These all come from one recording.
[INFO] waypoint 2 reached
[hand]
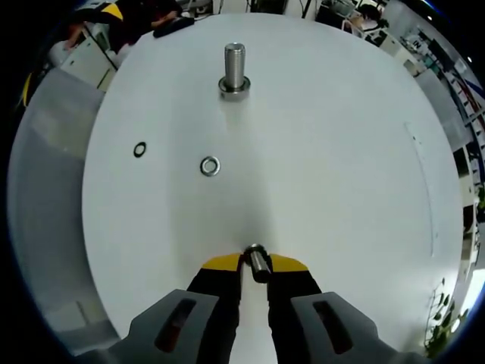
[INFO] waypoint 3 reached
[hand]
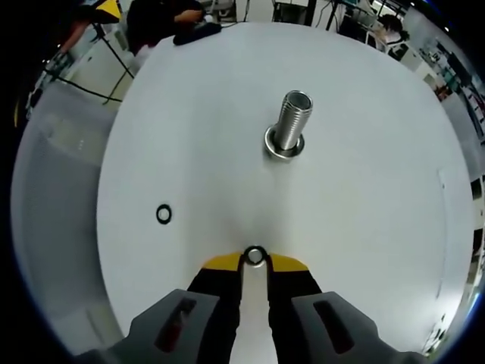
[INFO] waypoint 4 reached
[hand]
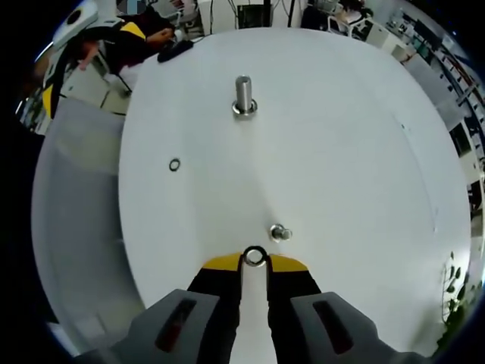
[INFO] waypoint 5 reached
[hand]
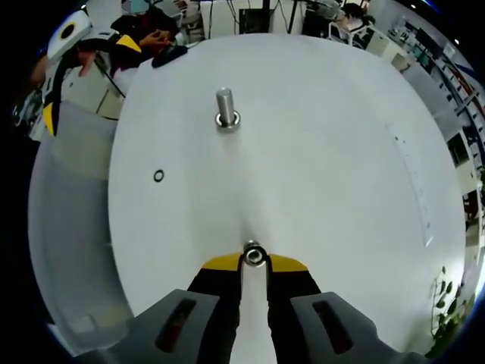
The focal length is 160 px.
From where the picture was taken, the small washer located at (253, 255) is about 0.12 m away.
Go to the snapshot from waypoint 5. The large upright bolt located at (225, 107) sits 0.18 m from the camera.
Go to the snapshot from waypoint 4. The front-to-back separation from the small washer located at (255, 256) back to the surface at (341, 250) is 0.05 m.
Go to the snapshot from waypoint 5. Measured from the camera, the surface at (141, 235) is 0.18 m away.
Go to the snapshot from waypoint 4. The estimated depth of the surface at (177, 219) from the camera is 0.19 m.
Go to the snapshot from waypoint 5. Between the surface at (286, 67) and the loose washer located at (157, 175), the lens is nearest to the loose washer located at (157, 175).
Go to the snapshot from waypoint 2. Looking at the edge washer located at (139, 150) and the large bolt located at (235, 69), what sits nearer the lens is the large bolt.
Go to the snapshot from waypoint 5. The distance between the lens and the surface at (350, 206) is 0.19 m.
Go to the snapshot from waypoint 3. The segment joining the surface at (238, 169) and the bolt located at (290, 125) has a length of 0.06 m.
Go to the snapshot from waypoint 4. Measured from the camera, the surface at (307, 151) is 0.20 m away.
